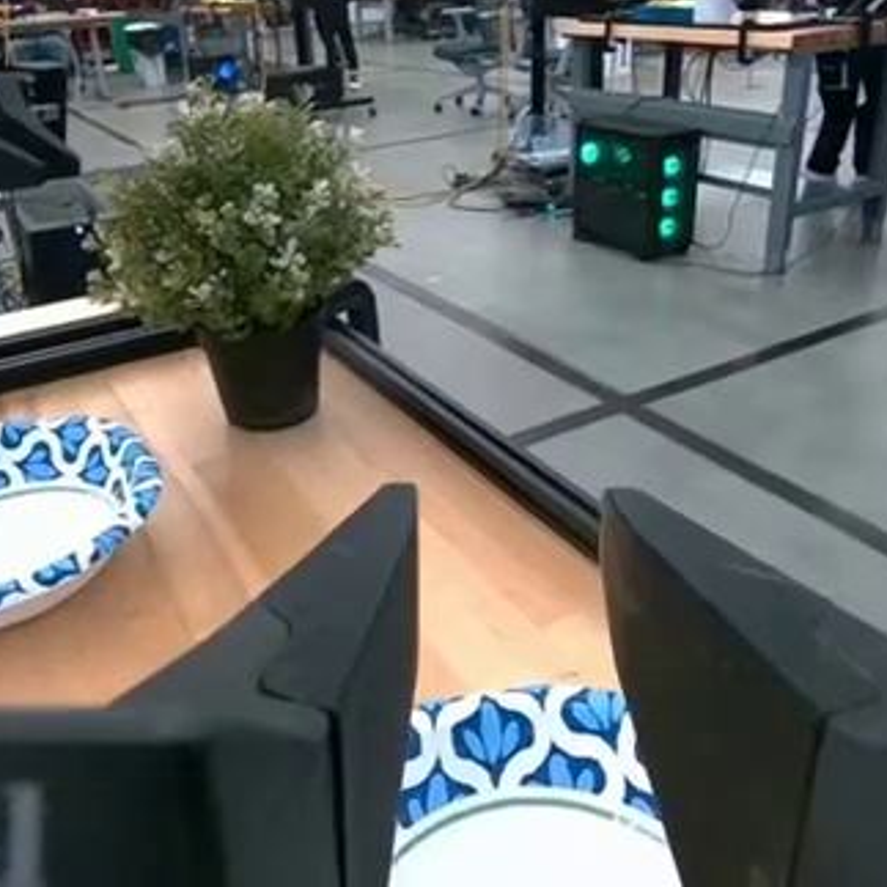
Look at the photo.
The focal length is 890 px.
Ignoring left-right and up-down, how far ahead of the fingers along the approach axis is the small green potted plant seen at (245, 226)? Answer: 413 mm from the fingertips.
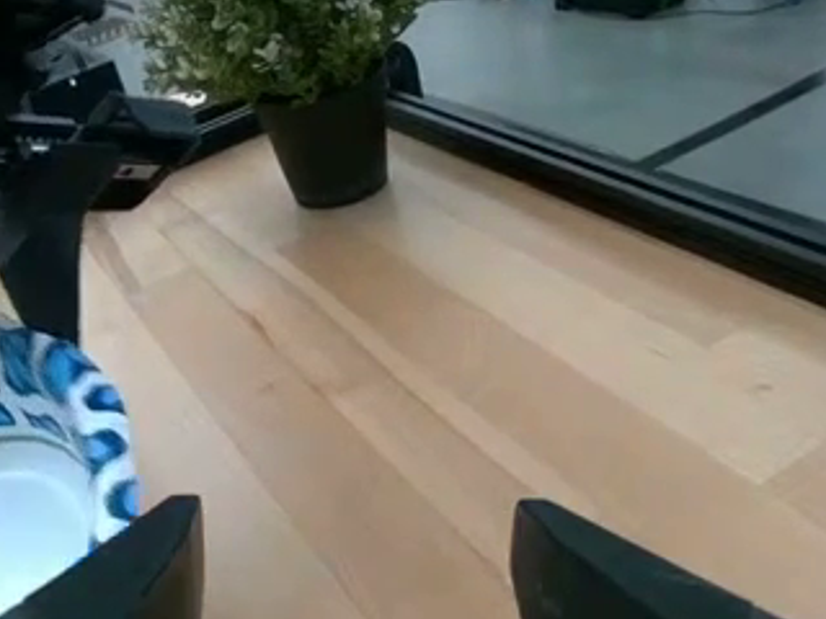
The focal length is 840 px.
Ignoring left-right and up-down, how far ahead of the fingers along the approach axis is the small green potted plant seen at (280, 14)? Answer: 389 mm from the fingertips.
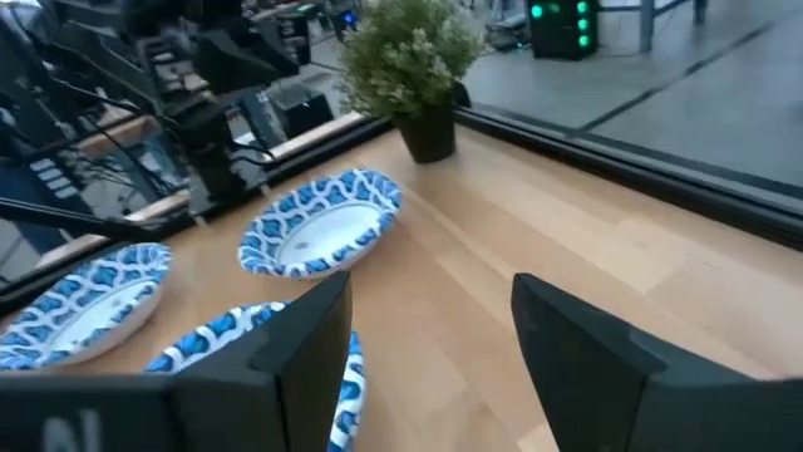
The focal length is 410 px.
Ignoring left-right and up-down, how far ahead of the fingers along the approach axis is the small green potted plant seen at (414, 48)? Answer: 384 mm from the fingertips.
